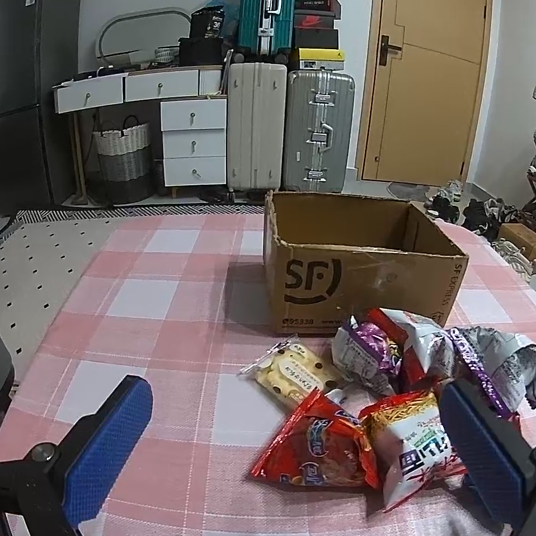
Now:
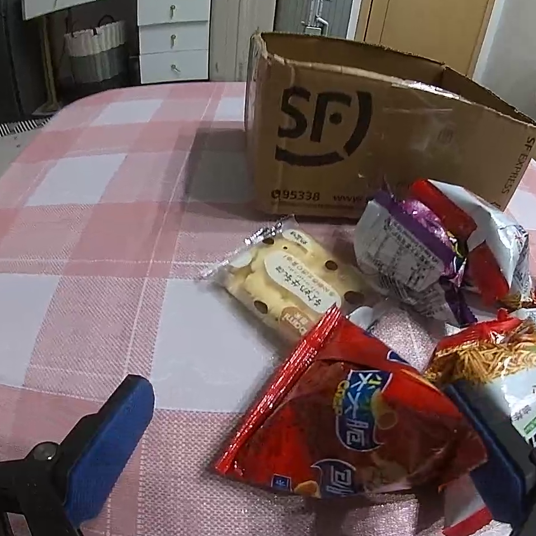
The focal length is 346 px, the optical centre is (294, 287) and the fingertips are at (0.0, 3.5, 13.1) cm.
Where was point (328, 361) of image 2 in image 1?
[308, 416]
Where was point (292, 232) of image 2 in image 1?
[296, 345]
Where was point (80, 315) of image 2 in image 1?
[162, 393]
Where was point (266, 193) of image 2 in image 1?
[279, 321]
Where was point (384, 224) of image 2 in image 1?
[346, 341]
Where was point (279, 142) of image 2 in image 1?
[286, 291]
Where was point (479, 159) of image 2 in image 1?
[417, 287]
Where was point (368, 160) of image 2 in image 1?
[341, 298]
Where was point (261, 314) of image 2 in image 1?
[277, 394]
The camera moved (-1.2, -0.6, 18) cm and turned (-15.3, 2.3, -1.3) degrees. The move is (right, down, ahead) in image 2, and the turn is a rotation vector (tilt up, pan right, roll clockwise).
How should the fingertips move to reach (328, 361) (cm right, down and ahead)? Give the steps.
Match in image 1: (308, 416)
Lens distortion: too large to triangulate
Depth by eye ~ 13.1 cm
Right of the camera = (x - centre x) * depth / focal length = (328 - 294) * 13.1 / 346 = 1.3 cm
Down from the camera = (y - centre y) * depth / focal length = (361 - 287) * 13.1 / 346 = 2.8 cm
Offset = (right, down, depth) - fingertips = (1.3, 2.8, 13.1) - (0.0, 3.5, 13.1) = (1.3, -0.7, 0.0) cm
Would the fingertips close on that exact spot? yes
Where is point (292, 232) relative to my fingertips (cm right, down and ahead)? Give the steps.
Match in image 1: (296, 345)
Lens distortion: too large to triangulate
Depth by eye ~ 20.9 cm
Right of the camera = (x - centre x) * depth / focal length = (292 - 294) * 20.9 / 346 = -0.1 cm
Down from the camera = (y - centre y) * depth / focal length = (232 - 287) * 20.9 / 346 = -3.3 cm
Offset = (right, down, depth) - fingertips = (-0.1, -3.3, 20.9) - (0.0, 3.5, 13.1) = (-0.1, -6.8, 7.8) cm
Would the fingertips close on that exact spot? no
